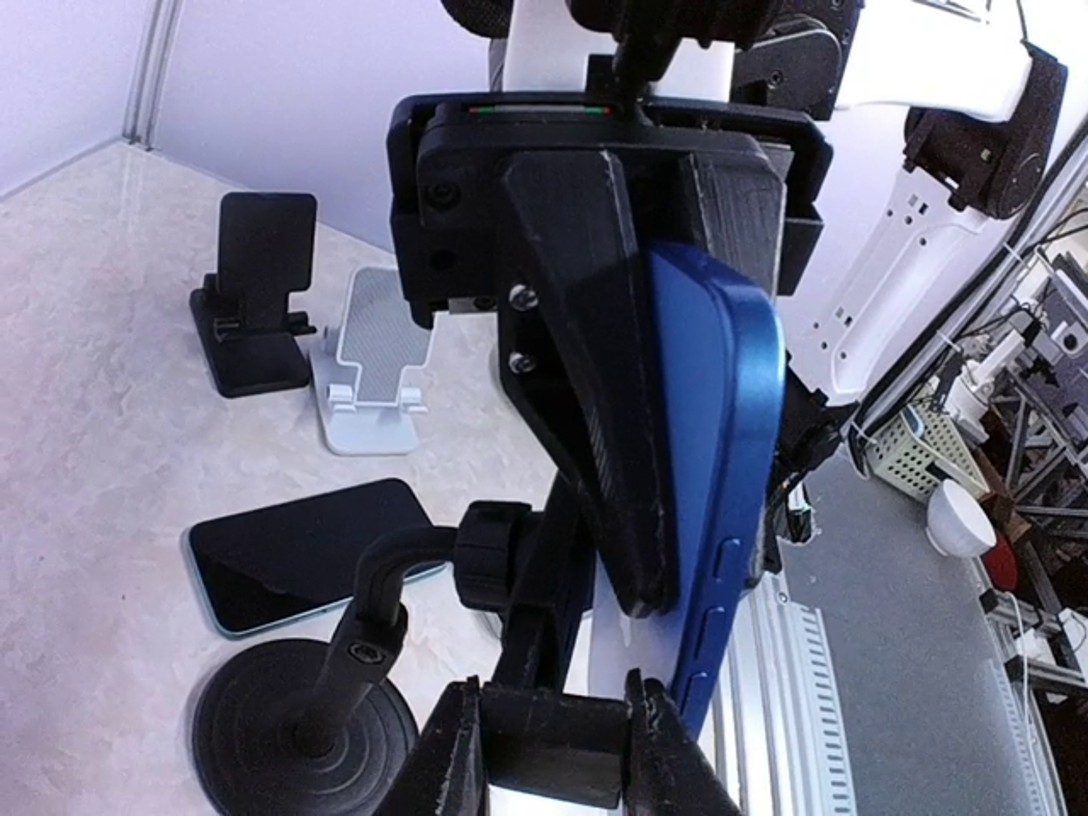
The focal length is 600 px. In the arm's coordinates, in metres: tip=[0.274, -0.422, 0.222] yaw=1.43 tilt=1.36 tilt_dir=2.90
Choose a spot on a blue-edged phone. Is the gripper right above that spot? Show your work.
Blue-edged phone: pixel (723, 356)
Going straight down, the gripper lands at: (553, 706)
Offset right in the image ≈ -0.007 m (as if seen from straight overhead; perspective puts the point's pixel right of the landing spot)
Offset up in the image ≈ 0.015 m
Image right, in the arm's axes = (cos(yaw), sin(yaw)) = (cos(1.43), sin(1.43)) = (0.140, 0.990)
Image up, in the arm's axes = (-sin(yaw), cos(yaw)) = (-0.990, 0.140)
Move = offset right × image right + offset up × image up = -0.007 × (0.140, 0.990) + 0.015 × (-0.990, 0.140) = (-0.016, -0.005) m
Goal = tip + move = (0.274, -0.422) + (-0.016, -0.005) = (0.258, -0.427) m
Distance to move = √((-0.016)² + (-0.005)²) = 0.017 m
Lined up (within 0.02 m)? 0.017 < 0.02, so yes
